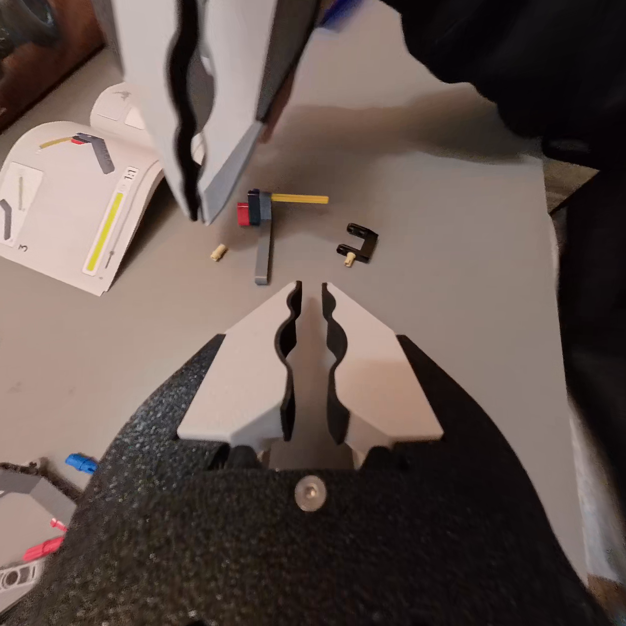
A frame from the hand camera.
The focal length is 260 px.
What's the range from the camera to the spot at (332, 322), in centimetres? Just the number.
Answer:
10.6
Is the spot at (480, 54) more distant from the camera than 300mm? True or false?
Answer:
false
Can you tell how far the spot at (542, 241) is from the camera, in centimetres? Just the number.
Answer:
20.3
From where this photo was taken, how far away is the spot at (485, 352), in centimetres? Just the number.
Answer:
16.7
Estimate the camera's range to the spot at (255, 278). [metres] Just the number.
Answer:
0.171
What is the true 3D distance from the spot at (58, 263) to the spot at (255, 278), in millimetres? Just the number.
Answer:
129
